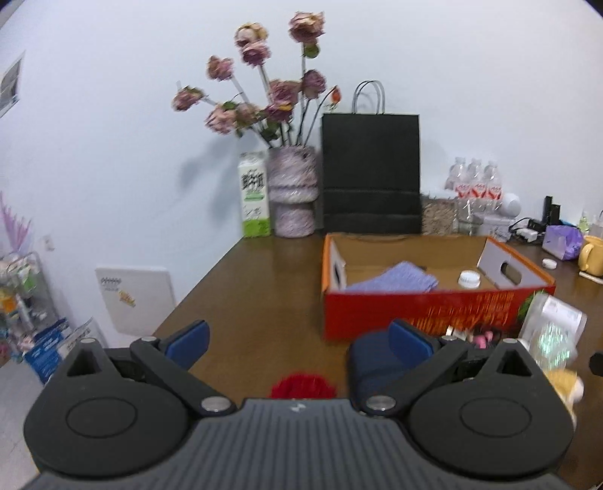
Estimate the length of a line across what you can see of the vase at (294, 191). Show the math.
Actual size ≈ 13.2 cm
Opposite edges: (268, 193), (318, 190)
Apparent size = sqrt((318 - 268)^2 + (193 - 190)^2) = 50 px
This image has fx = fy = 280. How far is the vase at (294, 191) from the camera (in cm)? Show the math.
Depth = focal length * actual size / apparent size = 280 * 13.2 / 50 = 73.9 cm
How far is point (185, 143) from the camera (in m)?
0.828
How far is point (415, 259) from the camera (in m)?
0.512
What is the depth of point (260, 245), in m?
0.711
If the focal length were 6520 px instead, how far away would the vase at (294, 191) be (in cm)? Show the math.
Depth = focal length * actual size / apparent size = 6520 * 13.2 / 50 = 1721.3 cm
